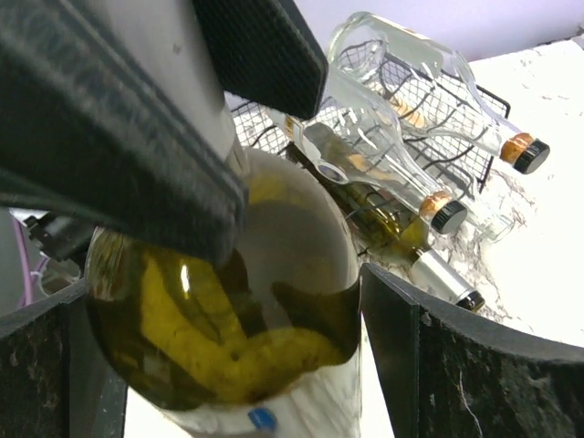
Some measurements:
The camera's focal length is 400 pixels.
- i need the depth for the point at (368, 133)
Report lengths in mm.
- ~374 millimetres
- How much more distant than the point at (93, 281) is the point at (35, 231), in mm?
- ~302 millimetres
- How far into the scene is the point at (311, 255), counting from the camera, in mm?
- ~100 millimetres
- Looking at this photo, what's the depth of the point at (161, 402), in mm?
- ~97 millimetres
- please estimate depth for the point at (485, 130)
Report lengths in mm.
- ~380 millimetres
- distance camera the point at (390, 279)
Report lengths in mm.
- ~124 millimetres
